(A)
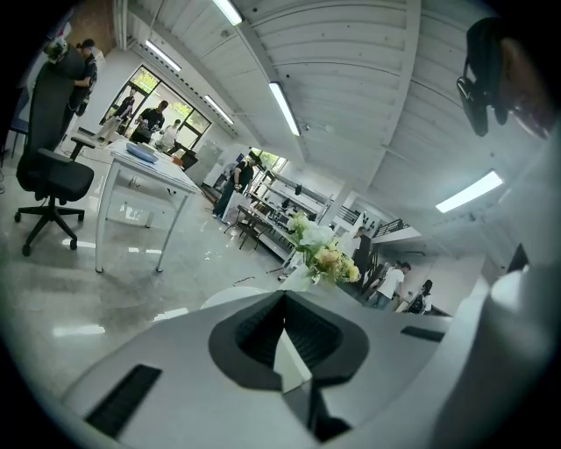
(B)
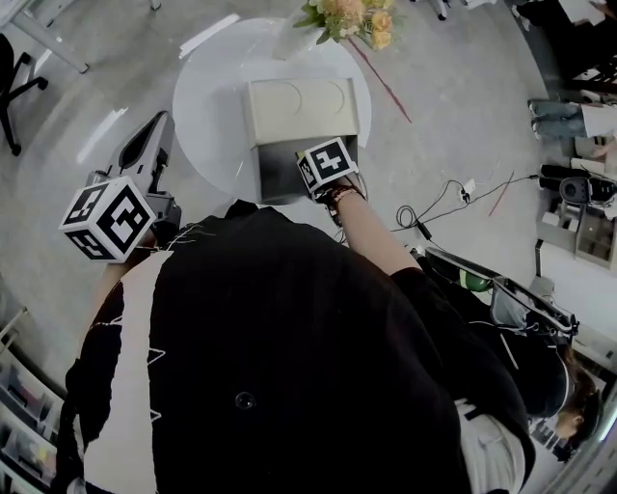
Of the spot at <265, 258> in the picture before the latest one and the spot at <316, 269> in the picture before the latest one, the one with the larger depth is the spot at <265, 258> in the picture before the latest one.
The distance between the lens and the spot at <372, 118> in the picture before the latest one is 1.37 m.
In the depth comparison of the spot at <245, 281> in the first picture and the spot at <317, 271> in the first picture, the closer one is the spot at <317, 271> in the first picture.
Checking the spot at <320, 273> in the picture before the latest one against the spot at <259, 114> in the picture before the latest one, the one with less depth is the spot at <320, 273> in the picture before the latest one.
